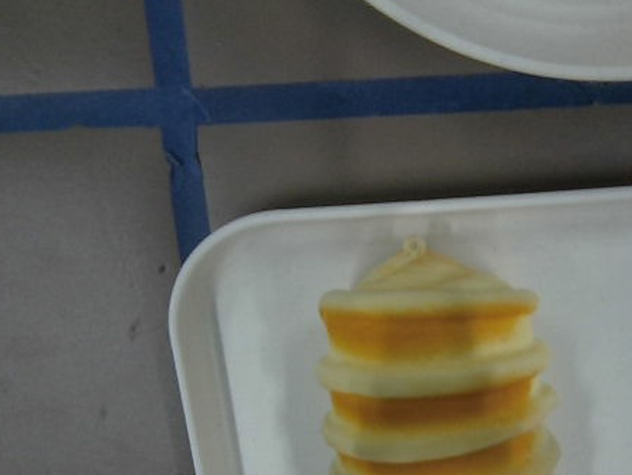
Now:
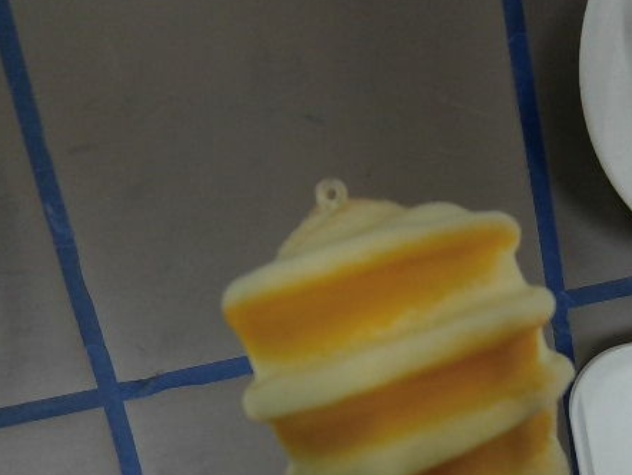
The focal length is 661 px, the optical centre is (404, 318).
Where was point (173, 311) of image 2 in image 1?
out of view
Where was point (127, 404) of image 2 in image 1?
out of view
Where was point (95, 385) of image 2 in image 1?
out of view
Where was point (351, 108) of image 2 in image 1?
out of view
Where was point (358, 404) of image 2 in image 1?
moved
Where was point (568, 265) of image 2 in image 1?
[195, 34]
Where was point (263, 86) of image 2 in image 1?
out of view
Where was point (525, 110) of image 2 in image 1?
out of view
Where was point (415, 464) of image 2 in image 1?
moved
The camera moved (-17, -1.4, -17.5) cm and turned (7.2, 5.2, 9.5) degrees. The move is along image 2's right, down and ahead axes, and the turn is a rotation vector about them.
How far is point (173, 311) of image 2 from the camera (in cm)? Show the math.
Same point in image 1: out of view, so can't triangulate
Depth by eye ≈ 33.3 cm
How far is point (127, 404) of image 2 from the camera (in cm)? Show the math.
Same point in image 1: out of view, so can't triangulate
Depth by eye ≈ 33.8 cm
